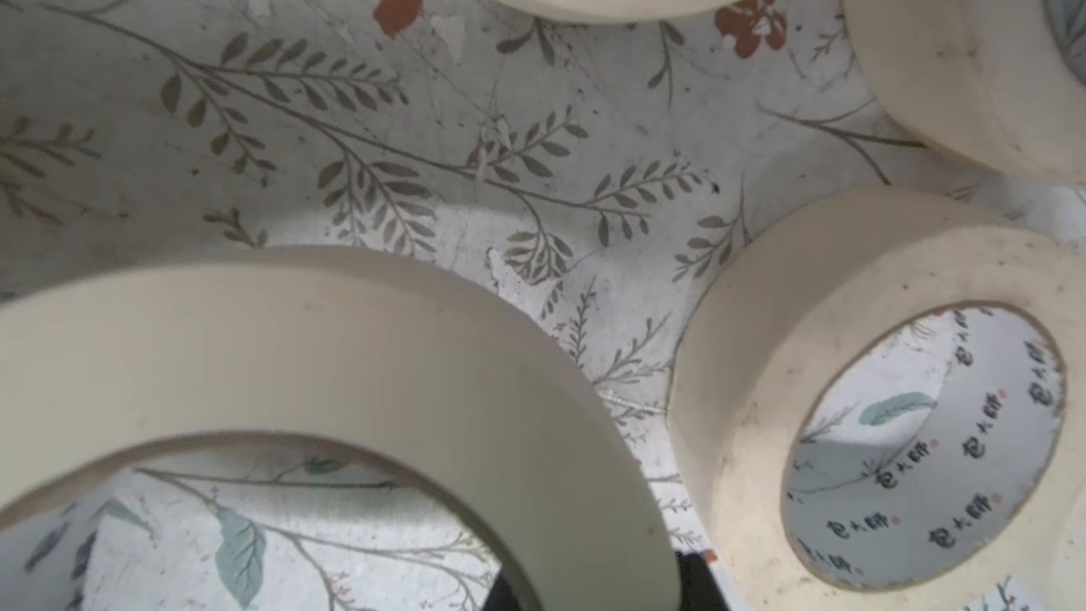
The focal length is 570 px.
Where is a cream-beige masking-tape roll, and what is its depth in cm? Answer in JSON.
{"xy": [894, 378], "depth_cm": 18.5}
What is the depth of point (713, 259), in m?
0.155
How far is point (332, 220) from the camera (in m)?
0.130
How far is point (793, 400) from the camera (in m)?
0.130
